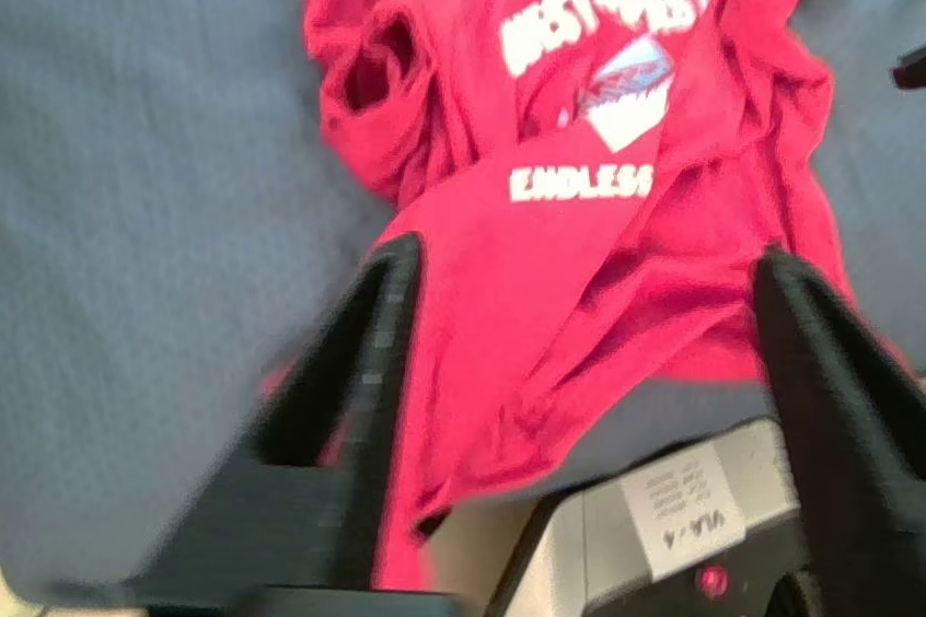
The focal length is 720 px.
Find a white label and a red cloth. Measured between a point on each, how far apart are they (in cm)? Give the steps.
White label: pixel (687, 516), depth ≈ 66.0 cm
Red cloth: pixel (532, 8), depth ≈ 32.8 cm
Difference in the image plane ≈ 37.2 cm
Depth difference = 66.0 − 32.8 = 33.2 cm
Straight-line distance = √(difference in the image plane² + depth difference²) = √(37.2² + 33.2²) = 49.9 cm
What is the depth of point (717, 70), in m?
0.33
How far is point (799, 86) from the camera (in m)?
0.35
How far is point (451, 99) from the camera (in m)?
0.30
